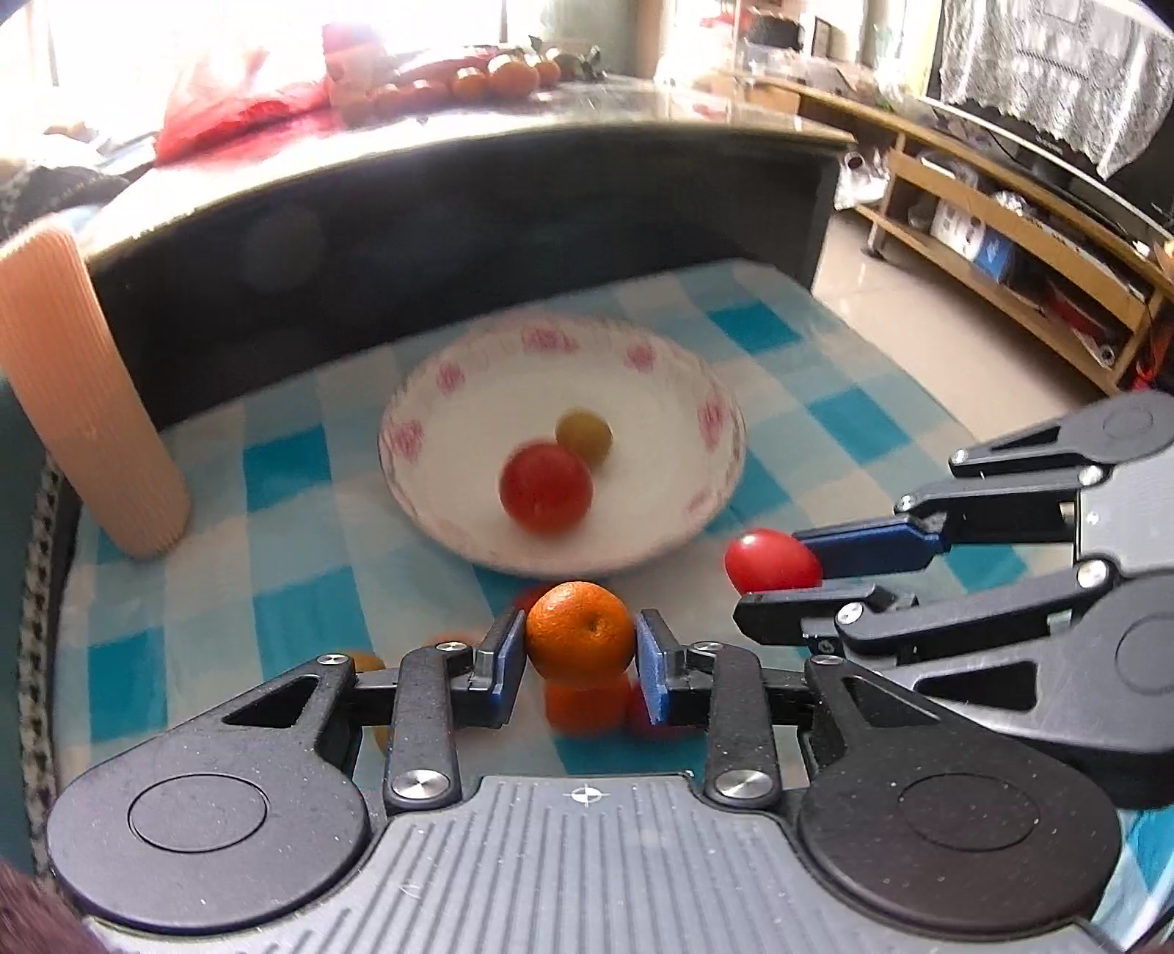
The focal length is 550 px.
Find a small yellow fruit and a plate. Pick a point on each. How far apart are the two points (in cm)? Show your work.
Small yellow fruit: pixel (580, 432), depth ~ 27.4 cm
Plate: pixel (499, 389), depth ~ 31.9 cm
Difference in the image plane ~ 5.8 cm
Depth difference = 31.9 - 27.4 = 4.5 cm
Total distance = sqrt(difference in the image plane**2 + depth difference**2) = sqrt(5.8**2 + 4.5**2) = 7.3 cm
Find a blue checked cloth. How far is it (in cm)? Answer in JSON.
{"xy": [299, 558], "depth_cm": 25.1}
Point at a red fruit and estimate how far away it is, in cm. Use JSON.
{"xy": [764, 558], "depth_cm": 16.9}
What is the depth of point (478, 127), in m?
0.283
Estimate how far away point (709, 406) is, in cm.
29.2
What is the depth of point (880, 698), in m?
0.077
